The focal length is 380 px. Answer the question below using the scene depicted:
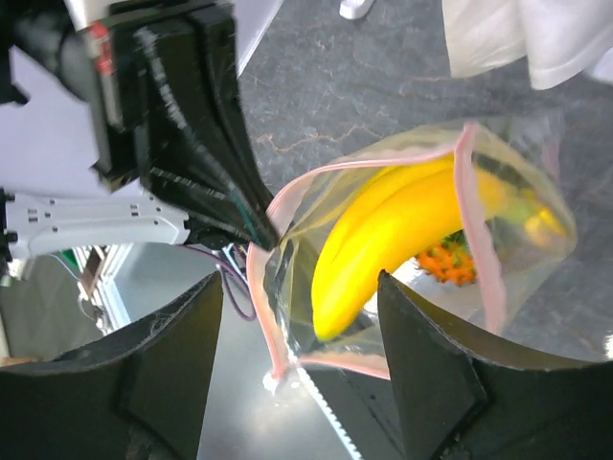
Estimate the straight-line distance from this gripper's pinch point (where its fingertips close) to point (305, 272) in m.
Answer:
0.11

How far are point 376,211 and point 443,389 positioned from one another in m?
0.15

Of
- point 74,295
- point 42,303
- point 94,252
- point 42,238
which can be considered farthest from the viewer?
point 42,303

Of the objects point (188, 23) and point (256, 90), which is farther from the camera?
point (256, 90)

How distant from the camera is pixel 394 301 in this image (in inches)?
4.76

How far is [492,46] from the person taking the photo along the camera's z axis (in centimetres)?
23.7

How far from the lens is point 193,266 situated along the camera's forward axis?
0.73m

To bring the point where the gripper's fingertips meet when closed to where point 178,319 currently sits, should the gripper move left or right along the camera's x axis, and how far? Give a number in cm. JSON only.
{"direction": "left", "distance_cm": 3.1}

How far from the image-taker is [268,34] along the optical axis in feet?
2.13

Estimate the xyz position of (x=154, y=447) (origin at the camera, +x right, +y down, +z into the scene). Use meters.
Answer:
(-0.033, 0.047, 0.081)

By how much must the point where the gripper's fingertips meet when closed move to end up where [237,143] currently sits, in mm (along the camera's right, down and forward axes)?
(-34, -67, 47)

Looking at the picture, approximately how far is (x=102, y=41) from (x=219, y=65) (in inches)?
2.03

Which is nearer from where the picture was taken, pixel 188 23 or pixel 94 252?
pixel 188 23

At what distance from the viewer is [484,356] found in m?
0.07

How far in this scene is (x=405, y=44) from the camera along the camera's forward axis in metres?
0.49

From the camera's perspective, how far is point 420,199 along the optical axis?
0.22 m

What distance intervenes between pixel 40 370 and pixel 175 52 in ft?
0.45

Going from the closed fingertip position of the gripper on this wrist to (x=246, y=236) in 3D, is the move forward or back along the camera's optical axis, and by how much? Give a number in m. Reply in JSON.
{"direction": "forward", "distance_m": 0.067}

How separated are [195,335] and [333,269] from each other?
13.3cm

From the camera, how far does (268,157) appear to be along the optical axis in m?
0.63

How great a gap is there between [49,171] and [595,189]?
2.673ft

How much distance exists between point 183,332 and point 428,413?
0.07 metres

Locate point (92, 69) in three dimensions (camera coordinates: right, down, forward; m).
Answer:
(-0.092, -0.070, 0.161)

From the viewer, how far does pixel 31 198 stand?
418mm

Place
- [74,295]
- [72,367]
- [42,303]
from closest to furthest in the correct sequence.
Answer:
1. [72,367]
2. [74,295]
3. [42,303]

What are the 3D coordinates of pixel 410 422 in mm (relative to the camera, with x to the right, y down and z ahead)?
(30, 54, 105)

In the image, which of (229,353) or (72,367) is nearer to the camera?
(72,367)
